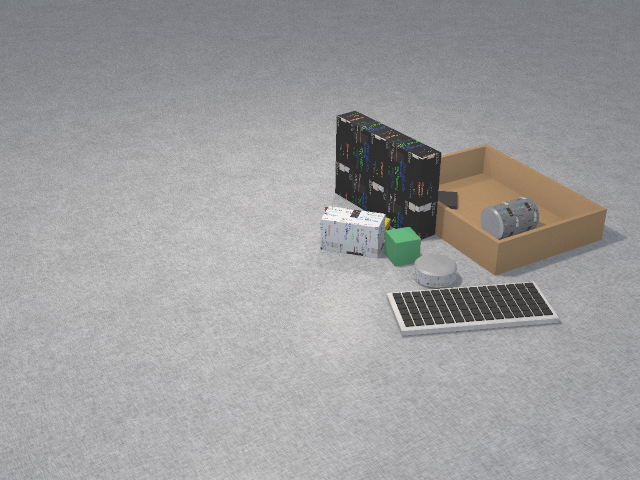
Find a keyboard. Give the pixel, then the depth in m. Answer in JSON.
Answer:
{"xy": [470, 308], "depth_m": 1.748}

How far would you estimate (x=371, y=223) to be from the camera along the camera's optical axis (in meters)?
1.919

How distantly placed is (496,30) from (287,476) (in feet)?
7.851

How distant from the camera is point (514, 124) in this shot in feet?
8.508

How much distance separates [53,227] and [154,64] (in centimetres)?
111.2

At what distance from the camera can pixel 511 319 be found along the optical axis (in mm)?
1722

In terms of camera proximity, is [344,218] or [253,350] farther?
[344,218]

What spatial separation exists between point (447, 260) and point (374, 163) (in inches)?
12.11

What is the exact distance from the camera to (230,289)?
183.0 cm

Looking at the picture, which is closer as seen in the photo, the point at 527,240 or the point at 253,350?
the point at 253,350

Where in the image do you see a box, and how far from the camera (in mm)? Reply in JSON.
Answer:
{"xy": [387, 173], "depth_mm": 2018}

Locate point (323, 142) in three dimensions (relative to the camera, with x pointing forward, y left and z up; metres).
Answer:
(2.471, -0.009, 0.259)

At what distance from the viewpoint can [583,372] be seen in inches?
63.24

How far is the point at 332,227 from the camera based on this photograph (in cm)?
193.6

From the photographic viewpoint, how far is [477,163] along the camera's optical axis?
2280 mm

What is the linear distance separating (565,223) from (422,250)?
0.301 meters

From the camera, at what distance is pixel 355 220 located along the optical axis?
1.930 meters

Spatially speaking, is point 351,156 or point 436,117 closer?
point 351,156

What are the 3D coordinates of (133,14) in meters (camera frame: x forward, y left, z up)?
(3.523, 0.708, 0.855)
